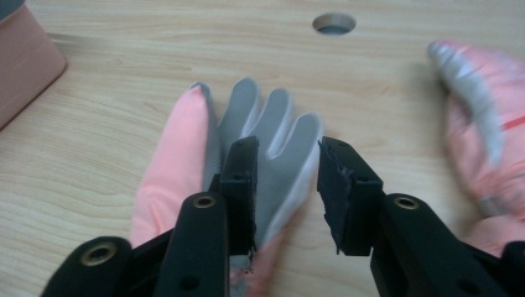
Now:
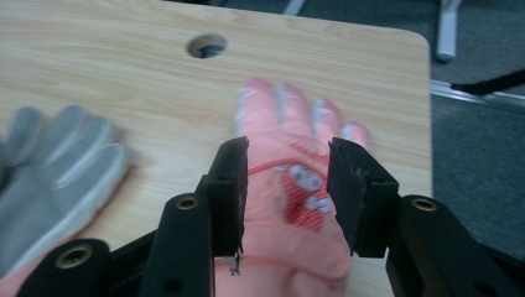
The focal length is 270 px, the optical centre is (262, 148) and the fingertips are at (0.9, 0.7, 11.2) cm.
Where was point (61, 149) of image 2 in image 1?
[247, 122]
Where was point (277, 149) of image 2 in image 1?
out of view
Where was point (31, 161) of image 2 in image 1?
[228, 134]
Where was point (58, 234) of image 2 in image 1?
[291, 205]
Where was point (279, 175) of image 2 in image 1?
out of view
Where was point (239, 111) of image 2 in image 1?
[460, 68]
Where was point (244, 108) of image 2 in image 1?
[465, 64]
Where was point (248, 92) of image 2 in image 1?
[456, 49]
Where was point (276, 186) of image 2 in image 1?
out of view
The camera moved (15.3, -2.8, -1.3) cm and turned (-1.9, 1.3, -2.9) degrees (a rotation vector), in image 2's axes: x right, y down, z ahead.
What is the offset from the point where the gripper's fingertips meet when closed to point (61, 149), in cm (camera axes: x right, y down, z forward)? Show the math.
In image 1: (247, 122)
Lens distortion: small
Corrected for the turn = (247, 122) rotated by (1.9, -1.3, 2.9) degrees = (242, 112)
Shift in x = 242 − 61 = 181 px
Pixels from centre = 242 − 262 = -20 px
Depth = (focal length × move right − pixels from centre × move ahead) ÷ shift = (270 × 15.3 − (-20) × (-1.3)) ÷ 181 = (4131 − 26) ÷ 181 = 4105 ÷ 181 = 22.7 cm
Right of the camera ≈ -17.1 cm
Down from the camera ≈ 0.1 cm
From the fingertips = (right, down, depth) − fingertips = (-17.1, 0.1, 22.7) − (0.9, 0.7, 11.2) = (-18.0, -0.6, 11.5) cm
Between the fingers? no
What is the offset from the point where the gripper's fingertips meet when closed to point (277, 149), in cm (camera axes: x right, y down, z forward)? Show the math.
In image 1: out of view, so can't triangulate
Depth by eye ≈ 17.5 cm
Right of the camera = (x − centre x) × depth ÷ focal length = (277 − 262) × 17.5 ÷ 270 = 1.0 cm
Down from the camera = (y − centre y) × depth ÷ focal length = (149 − 148) × 17.5 ÷ 270 = 0.1 cm
From the fingertips = (right, down, depth) − fingertips = (1.0, 0.1, 17.5) − (0.9, 0.7, 11.2) = (0.1, -0.6, 6.3) cm
Between the fingers? no
